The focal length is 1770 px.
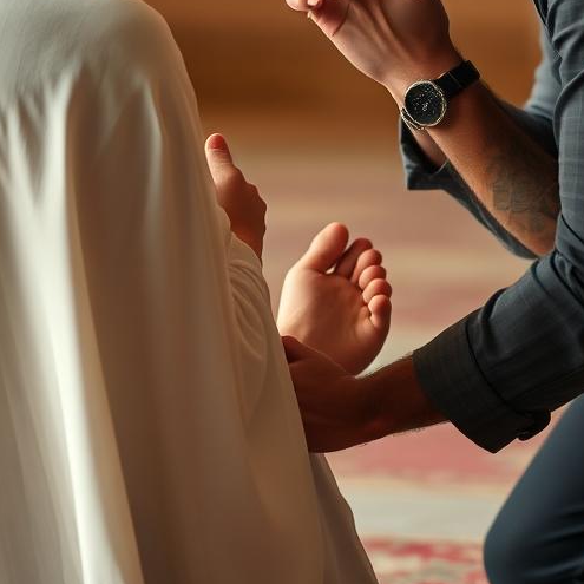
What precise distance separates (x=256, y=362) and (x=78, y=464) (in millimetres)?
234

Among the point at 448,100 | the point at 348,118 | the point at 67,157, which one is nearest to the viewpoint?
the point at 67,157

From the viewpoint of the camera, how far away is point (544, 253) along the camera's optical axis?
2490 mm

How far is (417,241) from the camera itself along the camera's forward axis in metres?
5.98

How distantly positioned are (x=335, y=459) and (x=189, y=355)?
1.85 metres

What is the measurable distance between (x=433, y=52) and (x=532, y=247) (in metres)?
0.37

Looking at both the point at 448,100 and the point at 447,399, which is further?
the point at 448,100

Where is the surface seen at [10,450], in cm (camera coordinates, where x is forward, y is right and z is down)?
(173, -27, 15)

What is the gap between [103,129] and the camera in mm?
1669

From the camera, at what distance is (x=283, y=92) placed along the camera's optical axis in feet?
35.5

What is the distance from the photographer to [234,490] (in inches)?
69.2

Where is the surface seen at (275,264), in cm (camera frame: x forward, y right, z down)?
(543, -5, -8)

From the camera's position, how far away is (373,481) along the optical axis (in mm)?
3376

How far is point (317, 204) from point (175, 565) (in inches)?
194

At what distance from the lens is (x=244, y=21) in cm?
1094

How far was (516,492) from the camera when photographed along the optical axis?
2717 millimetres

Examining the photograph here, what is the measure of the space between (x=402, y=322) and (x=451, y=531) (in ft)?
5.32

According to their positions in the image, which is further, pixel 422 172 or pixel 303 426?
pixel 422 172

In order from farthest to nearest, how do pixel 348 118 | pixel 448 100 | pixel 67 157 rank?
pixel 348 118
pixel 448 100
pixel 67 157

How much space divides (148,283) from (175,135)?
0.15 metres

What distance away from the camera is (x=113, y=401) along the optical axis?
1.75 metres

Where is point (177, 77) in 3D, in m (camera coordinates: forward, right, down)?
(1.69, -0.11, -0.21)

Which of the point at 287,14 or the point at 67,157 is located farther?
the point at 287,14
